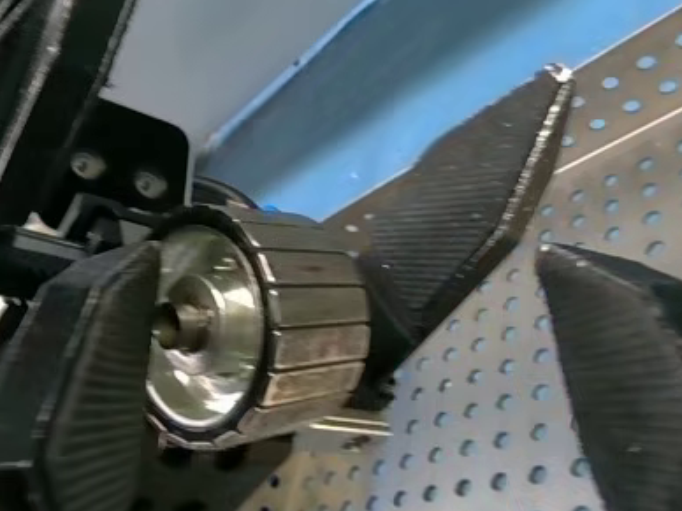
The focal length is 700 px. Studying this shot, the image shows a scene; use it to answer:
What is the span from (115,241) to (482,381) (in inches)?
6.74

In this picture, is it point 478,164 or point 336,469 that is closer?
point 478,164

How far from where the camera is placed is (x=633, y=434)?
8.2 centimetres

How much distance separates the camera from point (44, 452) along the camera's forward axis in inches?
2.34

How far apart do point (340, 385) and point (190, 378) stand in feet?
0.075

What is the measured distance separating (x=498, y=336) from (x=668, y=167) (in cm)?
8.4

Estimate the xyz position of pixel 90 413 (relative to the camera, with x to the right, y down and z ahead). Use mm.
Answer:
(-25, 16, 68)

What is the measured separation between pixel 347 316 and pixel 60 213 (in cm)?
6.7

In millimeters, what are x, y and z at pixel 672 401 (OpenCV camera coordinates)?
(34, 15, 75)

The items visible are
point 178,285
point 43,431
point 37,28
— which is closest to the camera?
point 43,431

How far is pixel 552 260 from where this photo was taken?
0.342 ft

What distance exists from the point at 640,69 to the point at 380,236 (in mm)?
192

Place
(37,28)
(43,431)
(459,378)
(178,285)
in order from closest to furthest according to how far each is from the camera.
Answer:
(43,431) < (37,28) < (178,285) < (459,378)

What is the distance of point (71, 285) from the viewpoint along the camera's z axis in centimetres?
7.9

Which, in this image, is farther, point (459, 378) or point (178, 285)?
point (459, 378)

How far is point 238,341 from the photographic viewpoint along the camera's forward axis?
101mm

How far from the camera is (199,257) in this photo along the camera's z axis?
0.107 metres

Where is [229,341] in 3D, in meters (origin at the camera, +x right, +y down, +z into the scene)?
(-0.017, 0.013, 0.102)

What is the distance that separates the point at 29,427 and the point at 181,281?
49 mm

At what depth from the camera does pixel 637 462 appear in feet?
0.267

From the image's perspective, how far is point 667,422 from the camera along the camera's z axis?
7.6cm

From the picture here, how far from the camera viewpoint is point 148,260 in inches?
3.55

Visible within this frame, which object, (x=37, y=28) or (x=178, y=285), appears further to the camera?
(x=178, y=285)
